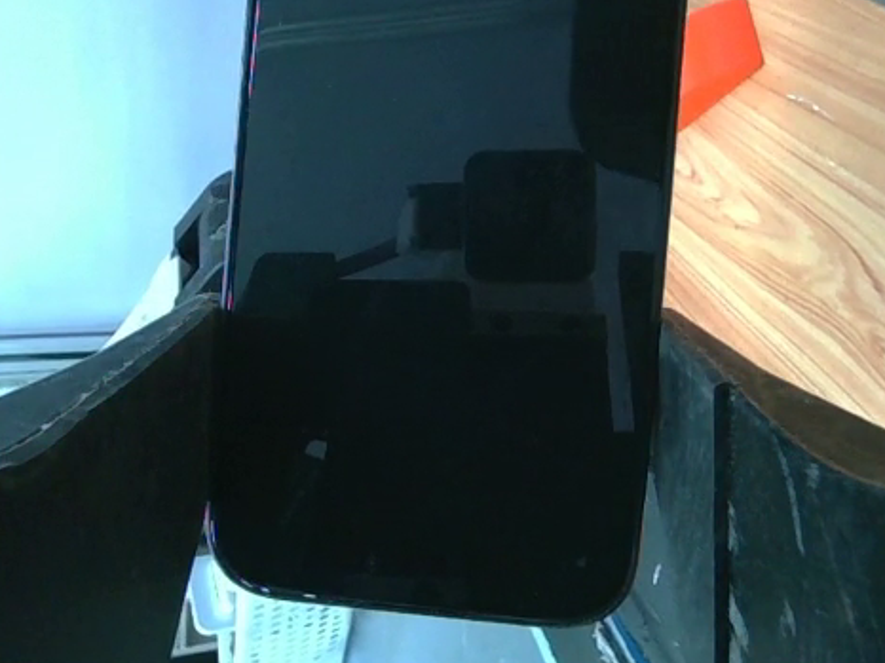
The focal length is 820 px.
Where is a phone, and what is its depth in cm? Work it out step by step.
Location: (433, 411)
Edge pixels: (238, 161), (670, 199)
Size in pixels = sqrt((670 - 238)^2 + (199 - 161)^2) = 434 px
Real size: about 6.9 cm
Depth = focal length * real size / size in pixels = 820 * 6.9 / 434 = 13.0 cm
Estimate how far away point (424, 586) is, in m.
0.129
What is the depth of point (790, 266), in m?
0.222
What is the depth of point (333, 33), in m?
0.131
